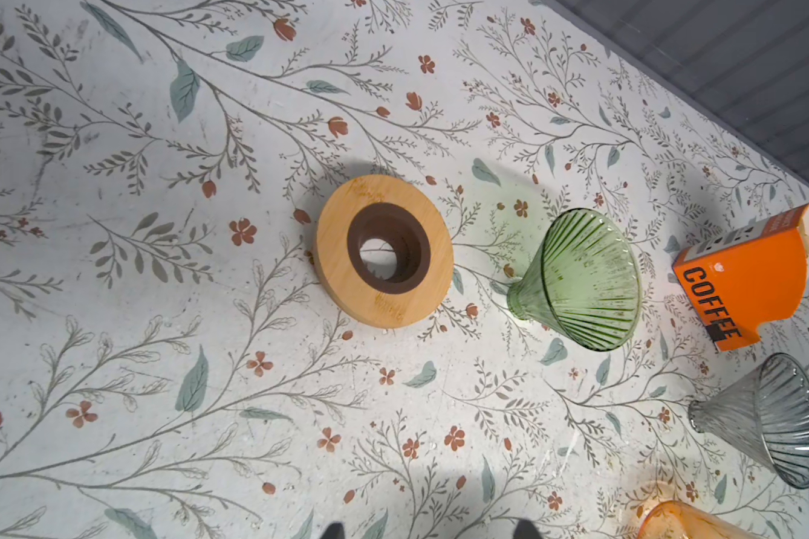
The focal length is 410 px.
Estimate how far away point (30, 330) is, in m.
0.206
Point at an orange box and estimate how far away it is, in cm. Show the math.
Pixel: (744, 274)
Edges: (740, 228), (776, 320)
Size in pixels = sqrt((776 - 740)^2 + (320 - 228)^2) = 99 px
Physical size ≈ 9.3 cm
Distance = focal length * physical size / size in pixels = 410 * 9.3 / 99 = 38.5 cm
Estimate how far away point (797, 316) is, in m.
0.575
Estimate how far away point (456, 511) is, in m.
0.293
